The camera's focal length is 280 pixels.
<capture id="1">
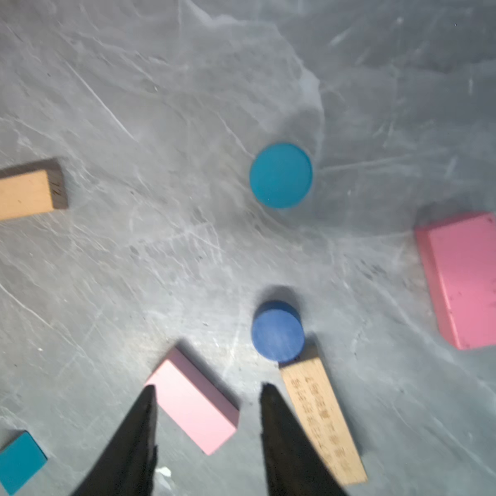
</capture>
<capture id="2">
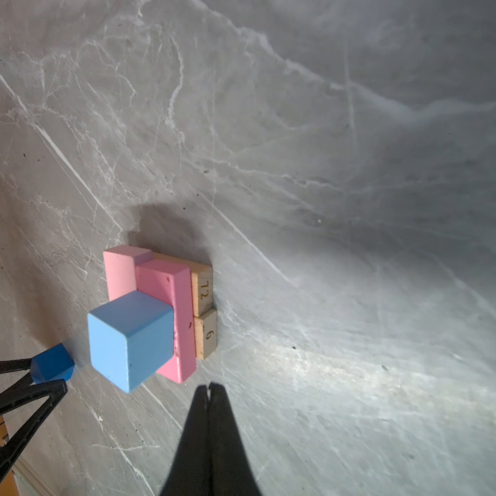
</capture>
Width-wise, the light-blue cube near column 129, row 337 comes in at 0.047 m.
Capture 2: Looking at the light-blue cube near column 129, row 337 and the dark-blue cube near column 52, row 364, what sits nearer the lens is the light-blue cube.
